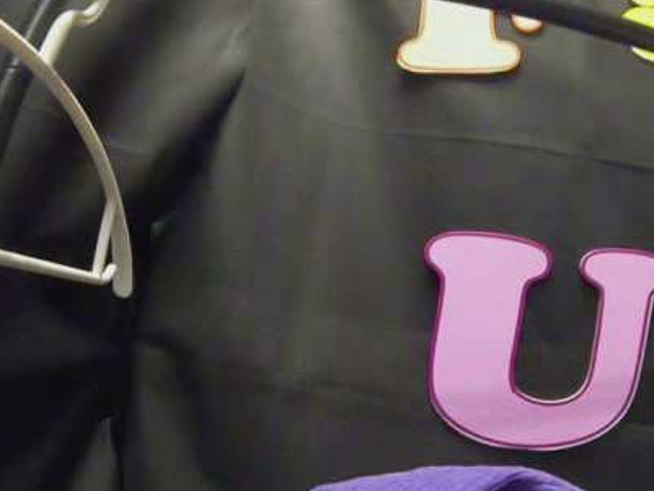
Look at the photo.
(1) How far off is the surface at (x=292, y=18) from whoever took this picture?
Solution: 66.9 centimetres
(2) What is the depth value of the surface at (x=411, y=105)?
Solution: 62.9 centimetres
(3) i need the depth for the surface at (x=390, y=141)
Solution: 62.1 centimetres
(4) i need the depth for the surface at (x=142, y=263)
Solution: 56.0 centimetres
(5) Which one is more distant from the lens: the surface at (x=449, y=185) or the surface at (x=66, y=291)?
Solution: the surface at (x=449, y=185)
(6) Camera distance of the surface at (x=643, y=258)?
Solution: 53.5 centimetres
